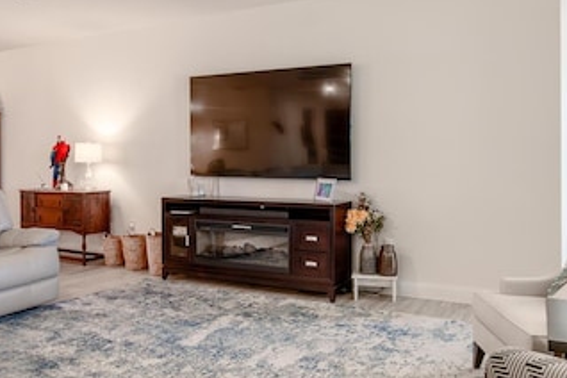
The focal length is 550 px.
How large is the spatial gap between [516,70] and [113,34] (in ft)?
14.2

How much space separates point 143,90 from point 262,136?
1755 mm

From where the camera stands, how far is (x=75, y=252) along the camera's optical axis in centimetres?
667

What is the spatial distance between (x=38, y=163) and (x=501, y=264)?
561 cm

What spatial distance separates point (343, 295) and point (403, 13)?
2.42m

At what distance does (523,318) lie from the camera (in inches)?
95.5

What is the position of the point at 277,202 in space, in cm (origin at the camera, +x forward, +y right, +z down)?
(475, -5, 11)

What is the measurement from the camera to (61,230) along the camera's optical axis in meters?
6.39

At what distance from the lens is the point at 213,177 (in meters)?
5.53

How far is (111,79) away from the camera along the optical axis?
6.28 meters

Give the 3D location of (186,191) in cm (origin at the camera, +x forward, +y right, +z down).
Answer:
(585, -102, 2)

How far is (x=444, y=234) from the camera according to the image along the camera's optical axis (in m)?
4.46

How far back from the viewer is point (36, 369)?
3.05 m

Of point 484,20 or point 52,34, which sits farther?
point 52,34

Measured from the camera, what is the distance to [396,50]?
4.55 m

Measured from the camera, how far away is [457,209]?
14.4 feet

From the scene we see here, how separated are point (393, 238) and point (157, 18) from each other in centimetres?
328

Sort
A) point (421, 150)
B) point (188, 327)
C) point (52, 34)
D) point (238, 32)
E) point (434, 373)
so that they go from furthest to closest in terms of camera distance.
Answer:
point (52, 34) → point (238, 32) → point (421, 150) → point (188, 327) → point (434, 373)

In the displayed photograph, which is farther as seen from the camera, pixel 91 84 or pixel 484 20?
pixel 91 84

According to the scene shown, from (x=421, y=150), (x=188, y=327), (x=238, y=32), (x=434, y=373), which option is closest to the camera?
(x=434, y=373)

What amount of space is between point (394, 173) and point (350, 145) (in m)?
0.45

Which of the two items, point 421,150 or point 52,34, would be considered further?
point 52,34

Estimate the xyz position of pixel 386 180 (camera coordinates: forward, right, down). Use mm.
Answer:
(4676, 879, -76)
